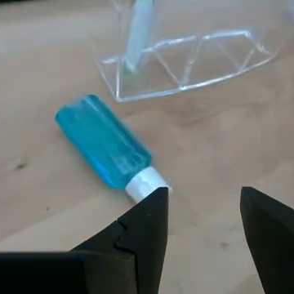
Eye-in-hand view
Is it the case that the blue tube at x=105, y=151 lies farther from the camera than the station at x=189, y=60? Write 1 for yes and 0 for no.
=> 0
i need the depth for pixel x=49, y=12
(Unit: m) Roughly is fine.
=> 0.26
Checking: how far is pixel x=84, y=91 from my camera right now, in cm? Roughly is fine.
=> 21
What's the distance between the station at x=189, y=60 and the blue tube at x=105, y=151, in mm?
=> 134
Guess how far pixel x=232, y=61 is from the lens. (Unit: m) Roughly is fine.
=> 0.26
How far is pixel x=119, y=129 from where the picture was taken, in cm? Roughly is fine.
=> 18
